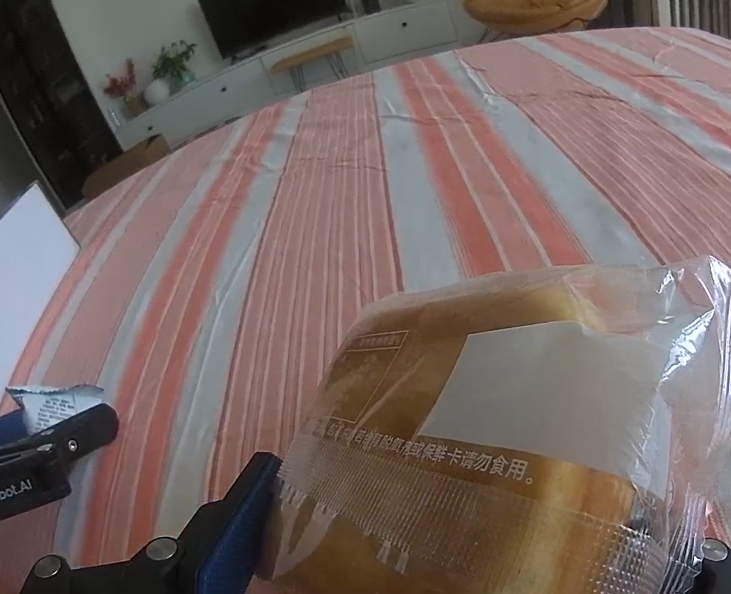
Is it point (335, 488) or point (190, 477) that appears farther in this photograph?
point (190, 477)

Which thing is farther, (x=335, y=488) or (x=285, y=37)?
(x=285, y=37)

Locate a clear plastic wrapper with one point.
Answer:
(506, 440)

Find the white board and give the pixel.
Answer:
[0,297]

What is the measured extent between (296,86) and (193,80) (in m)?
0.748

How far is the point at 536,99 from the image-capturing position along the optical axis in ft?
1.015

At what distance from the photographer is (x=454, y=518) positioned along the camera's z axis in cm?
6.4

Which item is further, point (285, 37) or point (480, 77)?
point (285, 37)

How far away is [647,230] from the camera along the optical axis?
168 mm

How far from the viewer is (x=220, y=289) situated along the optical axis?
0.805 feet

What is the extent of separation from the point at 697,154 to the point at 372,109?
0.286m

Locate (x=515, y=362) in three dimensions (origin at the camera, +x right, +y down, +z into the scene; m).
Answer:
(0.028, 0.012, 0.077)

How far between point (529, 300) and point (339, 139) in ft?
1.010

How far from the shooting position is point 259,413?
166 mm

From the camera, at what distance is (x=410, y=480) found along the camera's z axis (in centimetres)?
7.4

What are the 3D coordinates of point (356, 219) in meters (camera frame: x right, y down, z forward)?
(-0.006, -0.044, 0.248)

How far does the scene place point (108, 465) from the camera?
0.574ft

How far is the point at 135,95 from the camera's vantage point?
2583 mm

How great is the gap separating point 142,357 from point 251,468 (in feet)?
0.523
